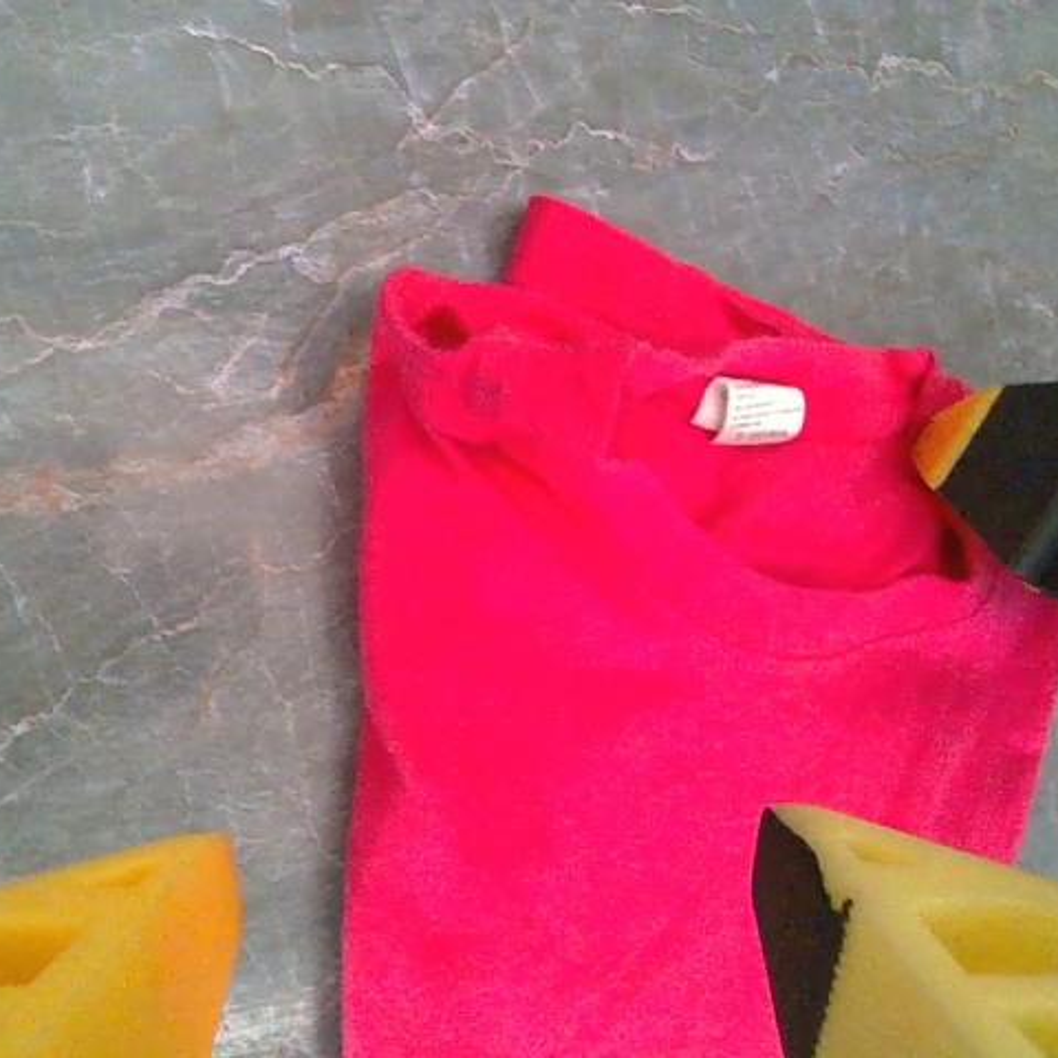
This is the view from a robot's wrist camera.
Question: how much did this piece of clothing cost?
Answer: can't tell from the photo.

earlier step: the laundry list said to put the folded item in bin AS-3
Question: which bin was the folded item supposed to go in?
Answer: it was supposed to go in bin AS-3.

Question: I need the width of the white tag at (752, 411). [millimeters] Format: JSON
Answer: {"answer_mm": 19}

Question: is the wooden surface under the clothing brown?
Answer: no, the surface is grey with a veined, marble-like look.

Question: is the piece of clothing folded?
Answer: yes, it's folded up.

